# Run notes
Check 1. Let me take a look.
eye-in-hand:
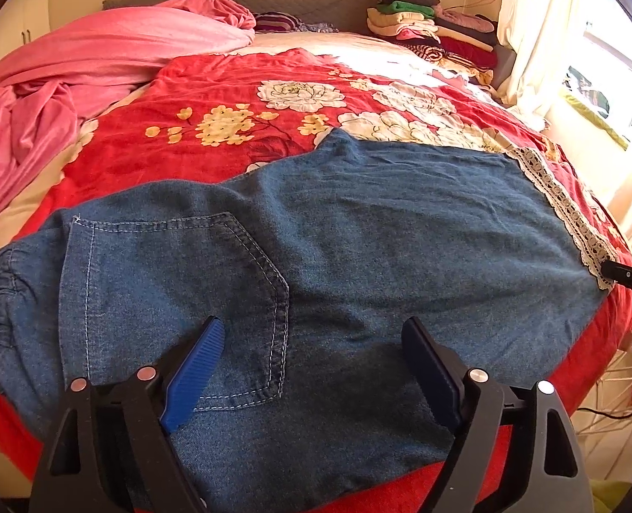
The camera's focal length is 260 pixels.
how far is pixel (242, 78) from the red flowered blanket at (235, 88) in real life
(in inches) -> Measured point to point, the red flowered blanket at (235, 88) and pixel (242, 78) are 5.5 in apart.
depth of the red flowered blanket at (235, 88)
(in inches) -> The z-distance from the camera to the red flowered blanket at (235, 88) is 11.0 in.
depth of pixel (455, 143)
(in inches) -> The range from the camera to pixel (455, 143) is 10.7 in.
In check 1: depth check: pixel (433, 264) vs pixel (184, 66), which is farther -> Depth comparison of pixel (433, 264) and pixel (184, 66): the farther is pixel (184, 66).
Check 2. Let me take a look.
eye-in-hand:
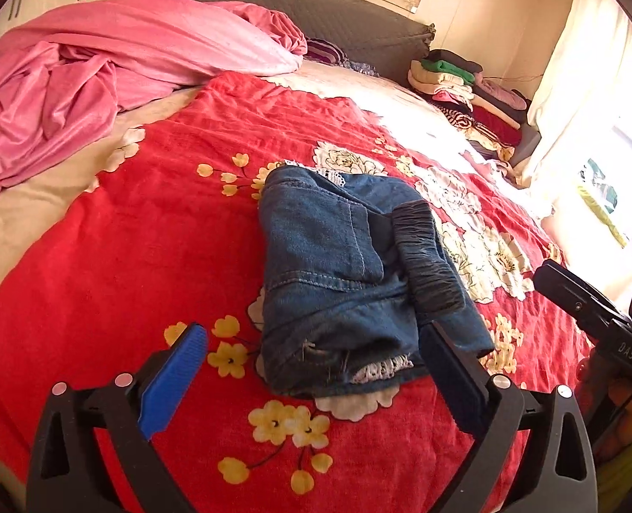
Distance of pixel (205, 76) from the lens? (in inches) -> The range from the camera to pixel (205, 76) is 18.7 in.
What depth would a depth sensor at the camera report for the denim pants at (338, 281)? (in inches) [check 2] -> By my estimate, the denim pants at (338, 281) are 5.7 in from the camera.
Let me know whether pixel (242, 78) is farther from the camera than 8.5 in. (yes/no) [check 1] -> Yes
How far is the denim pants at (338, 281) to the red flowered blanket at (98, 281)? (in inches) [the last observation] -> distance from the denim pants at (338, 281) to the red flowered blanket at (98, 281) is roughly 6.7 in
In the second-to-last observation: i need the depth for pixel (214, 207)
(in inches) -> The distance between the lens and pixel (214, 207) is 5.5 in.
